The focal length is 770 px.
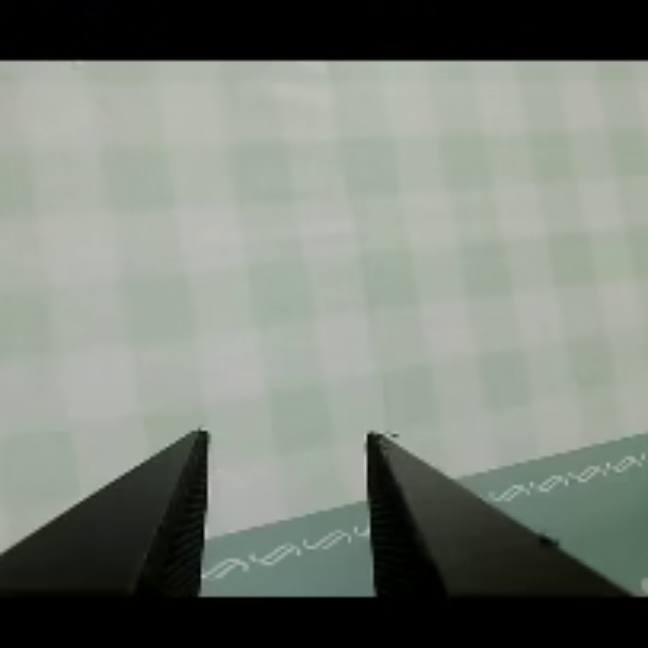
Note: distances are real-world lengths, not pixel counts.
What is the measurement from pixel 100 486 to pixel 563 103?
0.43 metres

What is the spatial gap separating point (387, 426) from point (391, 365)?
39mm

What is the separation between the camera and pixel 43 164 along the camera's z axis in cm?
42.4

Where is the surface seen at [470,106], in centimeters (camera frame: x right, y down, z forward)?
(10.4, -15.3, 54.9)

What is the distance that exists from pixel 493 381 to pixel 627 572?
17.4 cm

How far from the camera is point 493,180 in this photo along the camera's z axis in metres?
0.55

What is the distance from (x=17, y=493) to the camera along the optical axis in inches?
15.62

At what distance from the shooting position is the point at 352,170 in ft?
1.65

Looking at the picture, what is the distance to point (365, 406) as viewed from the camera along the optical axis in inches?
19.15

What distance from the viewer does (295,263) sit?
1.571ft

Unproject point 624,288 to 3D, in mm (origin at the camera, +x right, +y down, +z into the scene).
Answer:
(226, -26, 585)

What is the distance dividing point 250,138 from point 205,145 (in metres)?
0.03

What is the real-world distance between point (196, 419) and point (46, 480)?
0.09 m

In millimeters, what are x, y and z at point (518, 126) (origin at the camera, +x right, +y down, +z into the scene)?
(141, -144, 564)

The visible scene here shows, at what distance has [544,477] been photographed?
1.756 feet

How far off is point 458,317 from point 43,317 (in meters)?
0.27

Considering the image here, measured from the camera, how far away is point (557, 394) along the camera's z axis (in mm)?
548

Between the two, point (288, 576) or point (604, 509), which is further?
point (604, 509)

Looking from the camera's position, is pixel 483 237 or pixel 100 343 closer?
pixel 100 343

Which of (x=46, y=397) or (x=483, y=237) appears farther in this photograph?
(x=483, y=237)

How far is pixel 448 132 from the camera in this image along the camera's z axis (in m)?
0.54
